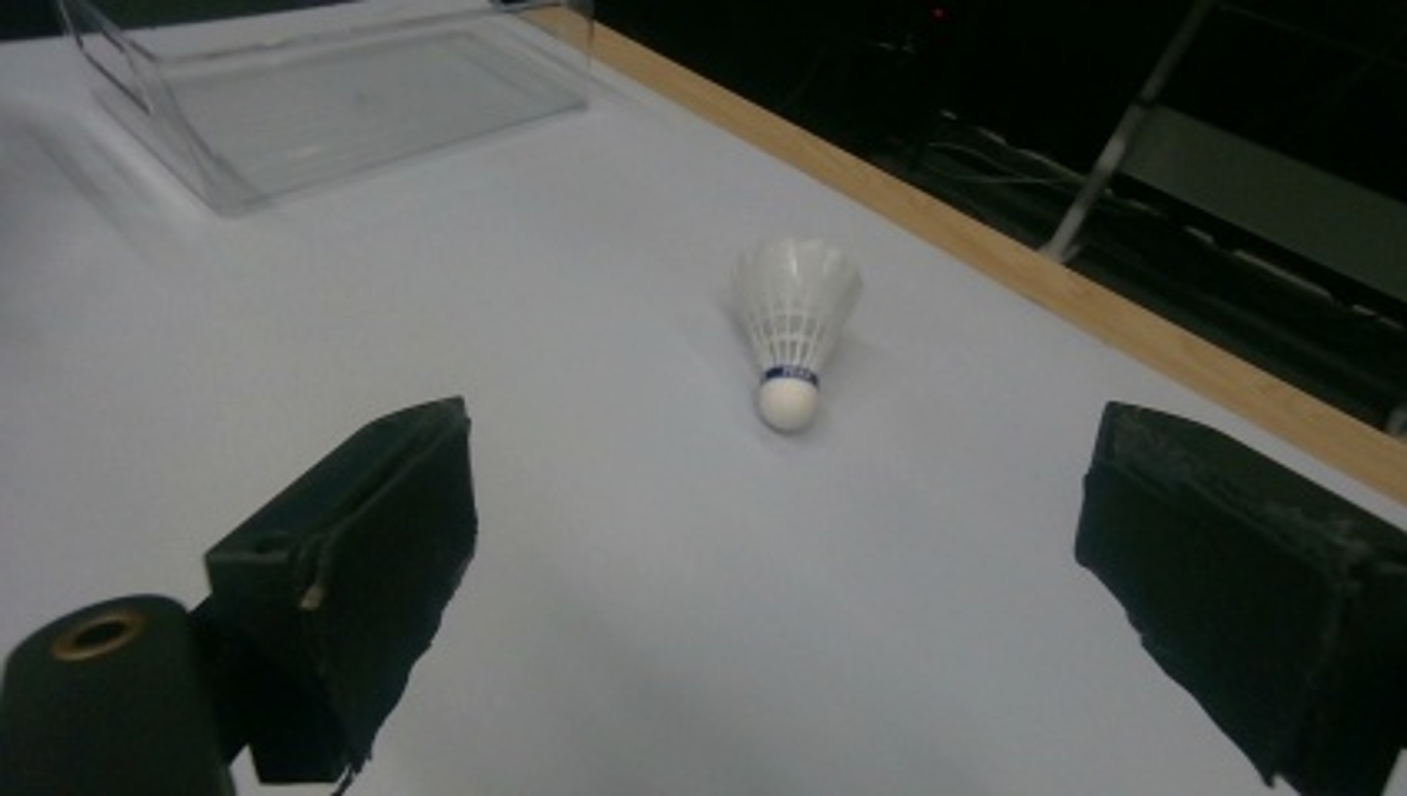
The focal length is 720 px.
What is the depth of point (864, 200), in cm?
52.0
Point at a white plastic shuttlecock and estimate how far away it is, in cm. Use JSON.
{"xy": [794, 276], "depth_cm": 31.8}
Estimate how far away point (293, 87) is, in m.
0.350
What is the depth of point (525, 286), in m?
0.359
